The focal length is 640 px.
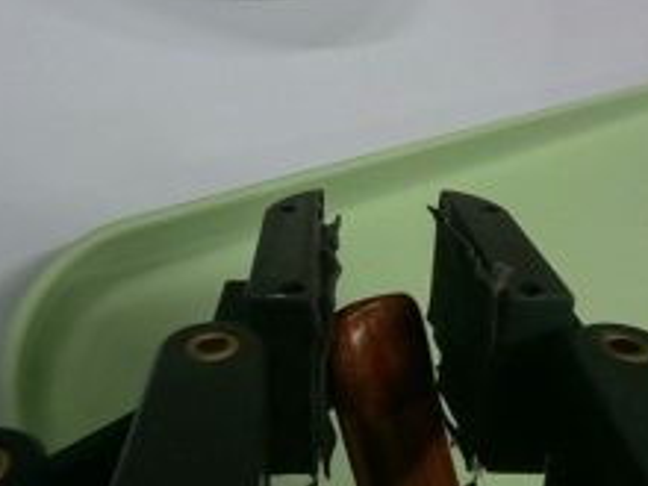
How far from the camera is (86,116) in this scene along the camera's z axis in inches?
6.19

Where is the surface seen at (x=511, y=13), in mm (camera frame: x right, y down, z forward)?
(83, -102, 281)

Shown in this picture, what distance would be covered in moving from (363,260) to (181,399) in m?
0.106

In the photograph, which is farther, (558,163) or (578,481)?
(558,163)

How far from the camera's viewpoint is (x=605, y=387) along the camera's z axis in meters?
0.065

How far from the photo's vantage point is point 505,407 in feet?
0.261

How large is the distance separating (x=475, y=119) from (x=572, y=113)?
3.7cm

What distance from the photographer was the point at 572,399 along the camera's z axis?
7.0cm

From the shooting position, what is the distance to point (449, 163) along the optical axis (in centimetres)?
19.4

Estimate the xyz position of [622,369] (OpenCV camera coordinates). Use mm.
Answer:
(32, 13, 68)

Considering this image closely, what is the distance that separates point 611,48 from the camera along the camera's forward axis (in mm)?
307

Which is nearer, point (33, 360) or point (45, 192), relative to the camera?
point (33, 360)

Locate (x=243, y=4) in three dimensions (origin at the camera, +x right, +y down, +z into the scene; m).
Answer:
(-0.026, -0.078, 0.206)

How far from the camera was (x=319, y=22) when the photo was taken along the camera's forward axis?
218mm

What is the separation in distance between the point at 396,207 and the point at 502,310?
10.5cm

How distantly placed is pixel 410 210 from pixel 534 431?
0.351 ft

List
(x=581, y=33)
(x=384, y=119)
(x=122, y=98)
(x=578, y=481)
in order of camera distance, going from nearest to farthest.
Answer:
(x=578, y=481) → (x=122, y=98) → (x=384, y=119) → (x=581, y=33)

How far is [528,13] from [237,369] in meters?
0.271

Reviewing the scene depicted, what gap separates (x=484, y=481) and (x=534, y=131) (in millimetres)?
123

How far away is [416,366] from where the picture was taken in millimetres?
89

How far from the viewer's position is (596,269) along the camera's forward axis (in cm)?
20.6

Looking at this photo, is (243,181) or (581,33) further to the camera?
(581,33)

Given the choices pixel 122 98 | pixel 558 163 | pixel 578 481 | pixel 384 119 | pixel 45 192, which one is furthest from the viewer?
pixel 558 163
